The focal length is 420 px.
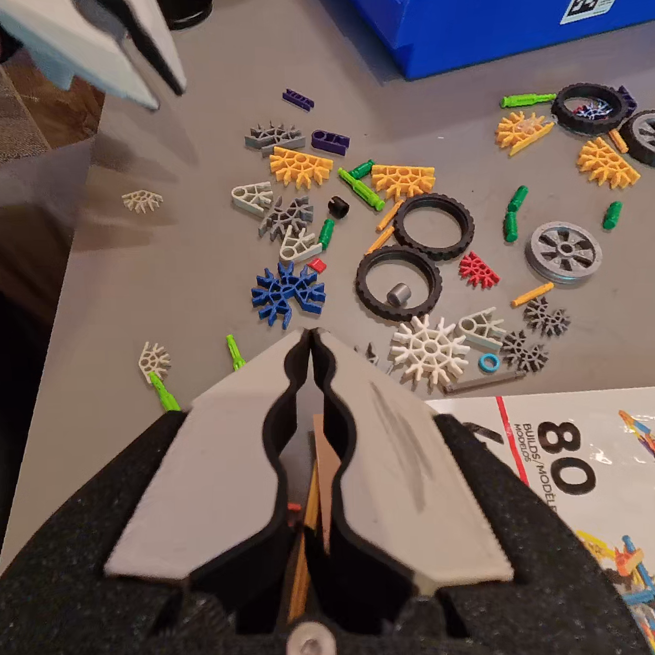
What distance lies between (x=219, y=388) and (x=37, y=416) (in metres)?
0.139

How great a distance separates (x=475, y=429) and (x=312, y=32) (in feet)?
1.039

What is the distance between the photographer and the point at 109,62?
0.642ft

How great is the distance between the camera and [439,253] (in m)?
0.238

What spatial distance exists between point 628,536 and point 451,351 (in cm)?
10.4

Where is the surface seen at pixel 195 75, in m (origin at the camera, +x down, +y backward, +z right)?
(-0.169, -0.315, -0.093)

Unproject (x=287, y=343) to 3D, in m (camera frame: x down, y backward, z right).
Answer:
(0.006, -0.124, -0.012)

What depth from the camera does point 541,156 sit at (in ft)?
0.943

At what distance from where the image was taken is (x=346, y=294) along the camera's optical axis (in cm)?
22.9

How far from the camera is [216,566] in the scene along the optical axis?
6.0 cm

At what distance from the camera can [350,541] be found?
0.219ft

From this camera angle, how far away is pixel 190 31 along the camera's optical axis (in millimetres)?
339

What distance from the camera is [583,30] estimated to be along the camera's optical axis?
34.5 cm

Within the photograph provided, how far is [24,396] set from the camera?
0.708 feet

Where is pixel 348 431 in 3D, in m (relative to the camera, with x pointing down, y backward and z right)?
(0.025, -0.096, 0.005)
